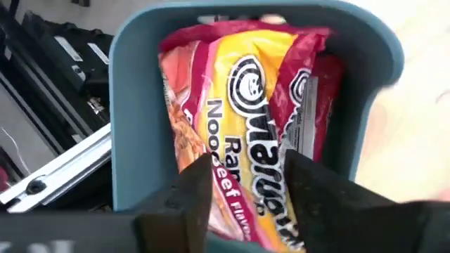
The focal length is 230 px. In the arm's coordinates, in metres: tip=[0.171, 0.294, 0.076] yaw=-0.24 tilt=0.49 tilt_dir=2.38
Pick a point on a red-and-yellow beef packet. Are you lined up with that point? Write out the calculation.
Red-and-yellow beef packet: at (239, 105)
Going straight down, the gripper lands at: (249, 163)
Offset right in the picture ≈ -0.004 m
Offset up in the picture ≈ 0.029 m
Picture right, in the arm's axes = (cos(yaw), sin(yaw)) = (cos(-0.24), sin(-0.24)) = (0.971, -0.238)
Picture up, in the arm's axes = (-sin(yaw), cos(yaw)) = (0.238, 0.971)
Move = offset right × picture right + offset up × picture up = -0.004 × (0.971, -0.238) + 0.029 × (0.238, 0.971) = (0.003, 0.029) m
Goal = tip + move = (0.171, 0.294) + (0.003, 0.029) = (0.174, 0.323) m
Distance to move = √(0.003² + 0.029²) = 0.029 m
Lined up (within 0.02 m)? 0.029 ≥ 0.02, so no
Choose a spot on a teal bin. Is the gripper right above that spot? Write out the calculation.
Teal bin: at (141, 105)
Going straight down, the gripper lands at: (249, 163)
Offset right in the picture ≈ -0.077 m
Offset up in the picture ≈ 0.028 m
Picture right, in the arm's axes = (cos(yaw), sin(yaw)) = (cos(-0.24), sin(-0.24)) = (0.971, -0.238)
Picture up, in the arm's axes = (-sin(yaw), cos(yaw)) = (0.238, 0.971)
Move = offset right × picture right + offset up × picture up = -0.077 × (0.971, -0.238) + 0.028 × (0.238, 0.971) = (-0.068, 0.046) m
Goal = tip + move = (0.171, 0.294) + (-0.068, 0.046) = (0.103, 0.340) m
Distance to move = √((-0.068)² + 0.046²) = 0.082 m
Lined up (within 0.02 m)? 0.082 ≥ 0.02, so no
